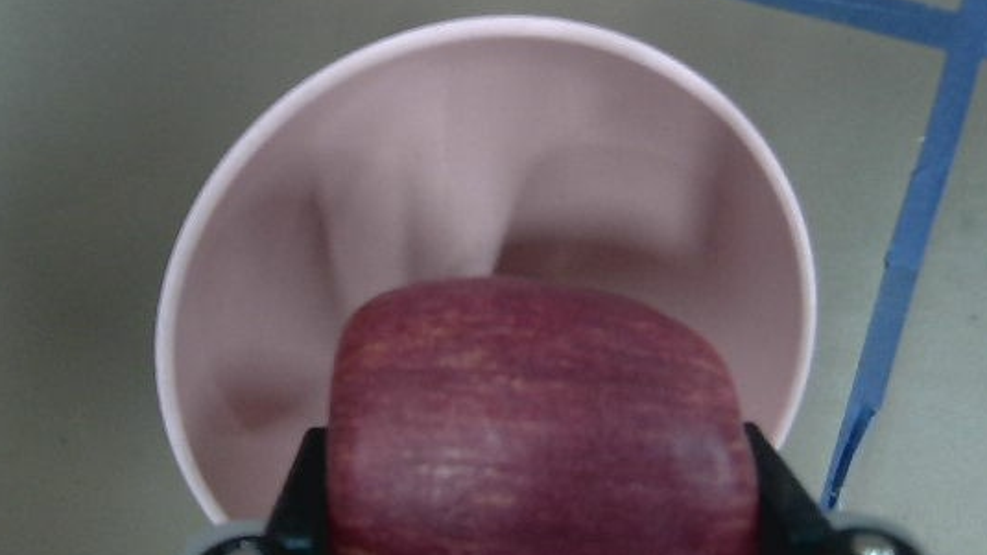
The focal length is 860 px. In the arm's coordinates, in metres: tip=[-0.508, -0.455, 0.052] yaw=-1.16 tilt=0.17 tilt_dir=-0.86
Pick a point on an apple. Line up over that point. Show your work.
Apple: pixel (545, 471)
Going straight down, the gripper lands at: (529, 475)
Gap right in the picture ≈ -0.005 m
Gap up in the picture ≈ 0.014 m
Picture right, in the arm's axes = (cos(yaw), sin(yaw)) = (cos(-1.16), sin(-1.16)) = (0.399, -0.917)
Picture up, in the arm's axes = (-sin(yaw), cos(yaw)) = (0.917, 0.399)
Move = gap right × picture right + gap up × picture up = -0.005 × (0.399, -0.917) + 0.014 × (0.917, 0.399) = (0.011, 0.010) m
Target = tip + move = (-0.508, -0.455) + (0.011, 0.010) = (-0.497, -0.445) m
Length of the move = √(0.011² + 0.010²) = 0.015 m
Lined up before moving (within 0.02 m)? 0.015 < 0.02, so yes
